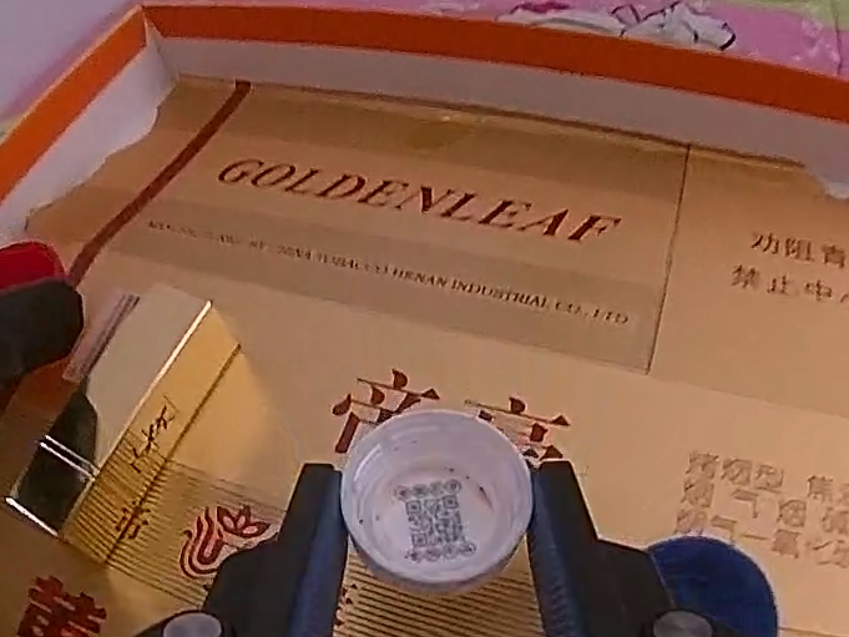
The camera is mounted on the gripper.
Query: Teleop here, how wide is the white cap seen at [438, 488] so I can set the jaws? No need to be exact. Answer in a sentence.
Result: A gripper closing on the white cap seen at [438, 488] needs an opening of about 29 millimeters.
Query: what is distance of the white cap seen at [438, 488] to the camera
No need to be exact. Answer in a sentence.
Result: From the viewpoint of this photo, the white cap seen at [438, 488] is 117 millimeters away.
